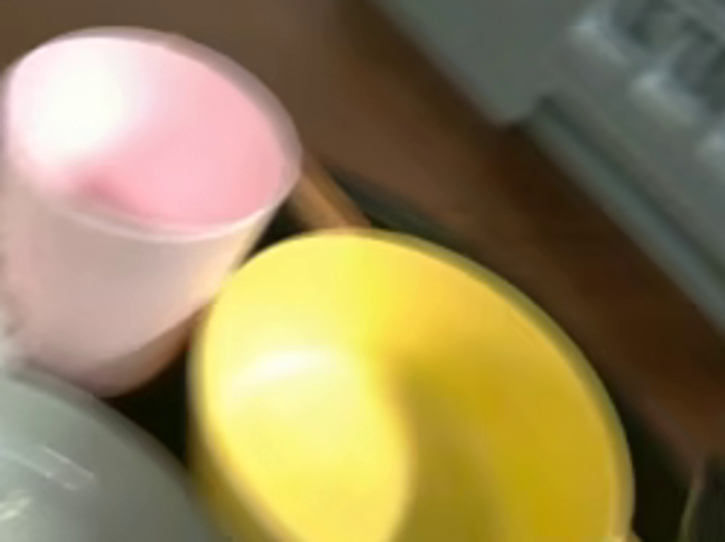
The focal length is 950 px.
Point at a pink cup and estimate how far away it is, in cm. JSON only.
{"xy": [146, 137], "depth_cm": 28.5}
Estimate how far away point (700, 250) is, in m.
0.394
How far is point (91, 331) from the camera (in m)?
0.248
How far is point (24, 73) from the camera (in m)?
0.243
